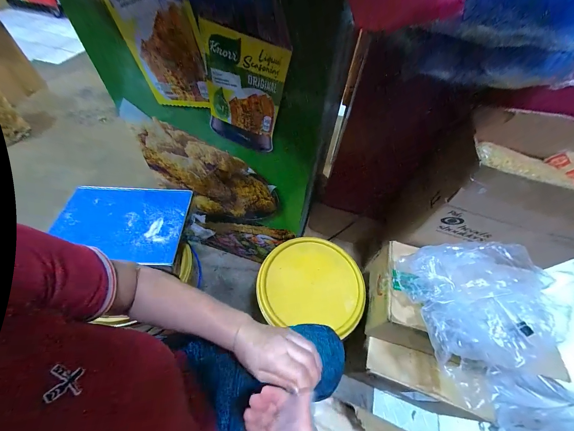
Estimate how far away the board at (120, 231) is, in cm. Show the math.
Edges: (63, 208), (183, 230)
True size ≈ 31.4 cm
Apparent size = √((183 - 63)² + (230 - 208)²) = 122 px
Focal length ≈ 240 px
Depth = focal length · true size / apparent size = 240 · 31.4 / 122 = 61.8 cm
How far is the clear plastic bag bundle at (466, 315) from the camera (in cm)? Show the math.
Edges: (403, 256), (480, 407)
True size ≈ 33.2 cm
Apparent size = √((480 - 403)² + (407 - 256)²) = 169 px
Depth = focal length · true size / apparent size = 240 · 33.2 / 169 = 47.1 cm
